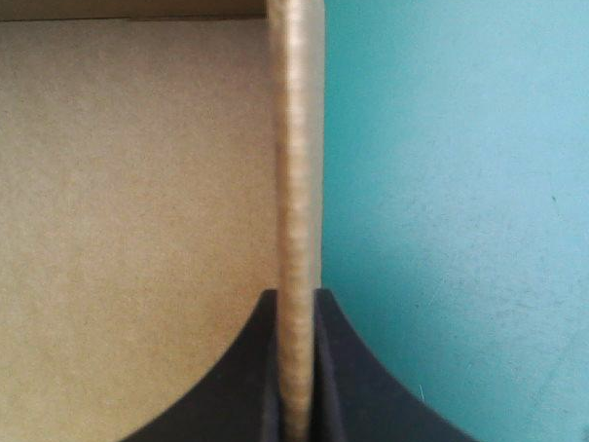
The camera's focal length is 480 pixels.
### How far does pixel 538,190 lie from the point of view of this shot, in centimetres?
approximately 33.3 cm

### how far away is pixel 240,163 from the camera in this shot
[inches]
approximately 7.4 in

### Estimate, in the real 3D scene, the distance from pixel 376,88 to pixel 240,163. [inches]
approximately 9.3 in

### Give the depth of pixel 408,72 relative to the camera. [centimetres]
approximately 38.4 cm

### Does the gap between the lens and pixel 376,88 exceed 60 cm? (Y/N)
N

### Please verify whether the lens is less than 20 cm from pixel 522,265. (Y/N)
N

